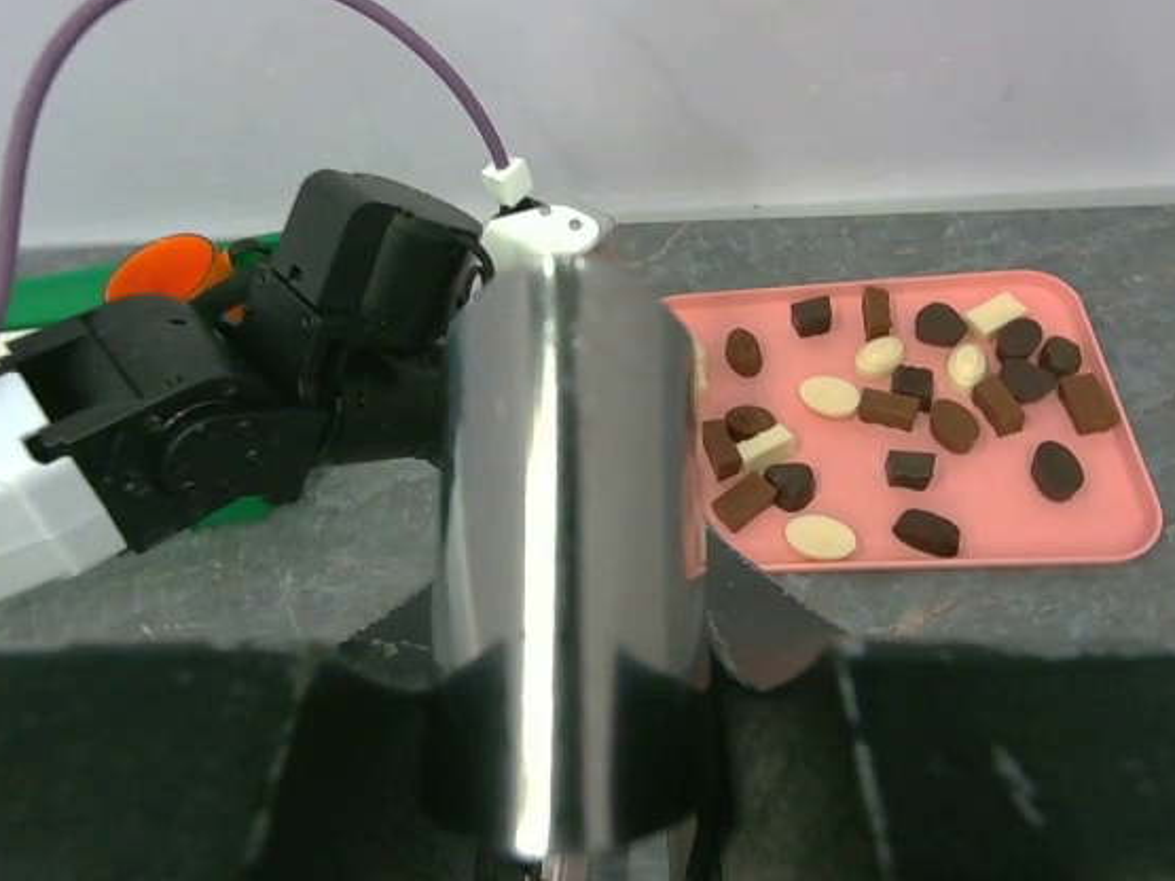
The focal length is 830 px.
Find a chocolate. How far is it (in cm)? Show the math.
Position in the image: (1087, 399)
Edge pixels: (1074, 375), (1102, 430)
Size in the image = sqrt((1102 - 1074)**2 + (430 - 375)**2) = 62 px
Actual size ~ 3.8 cm
Distance = focal length * actual size / size in the image = 830 * 3.8 / 62 = 50.9 cm
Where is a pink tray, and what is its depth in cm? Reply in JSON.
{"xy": [1010, 526], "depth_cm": 47.7}
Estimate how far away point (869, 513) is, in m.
0.498
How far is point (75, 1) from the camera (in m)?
0.629
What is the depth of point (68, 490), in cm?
25.5
